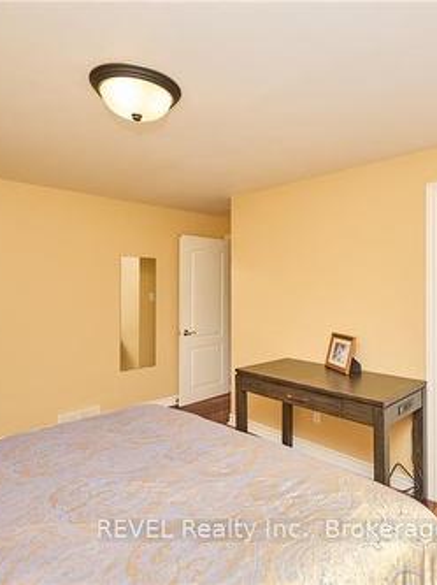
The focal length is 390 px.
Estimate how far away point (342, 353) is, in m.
2.96
